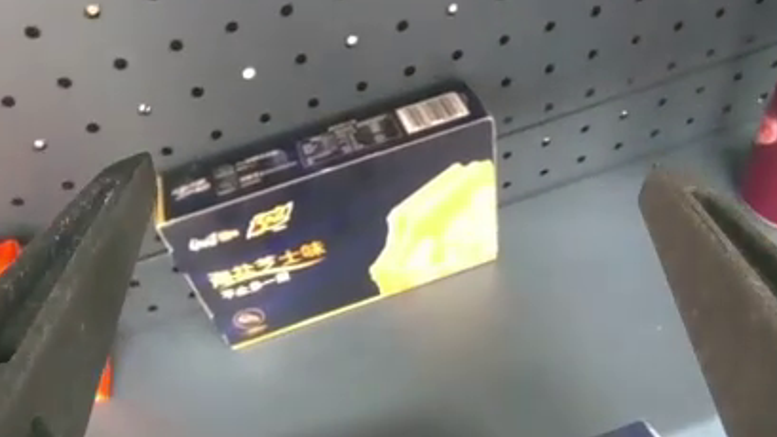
What depth would a depth sensor at the camera report for the blue box near x=335, y=215?
[1] 31.8 cm
[2] 67.7 cm
[3] 144.2 cm
-> [1] 31.8 cm
Would a 7 cm slot accommodate the blue box near x=335, y=215 widthwise?
[1] No
[2] Yes
-> [1] No
how long is the blue box near x=335, y=215 actually, not in the image
[1] 57.0 cm
[2] 104.5 cm
[3] 31.1 cm
[4] 17.0 cm
-> [4] 17.0 cm
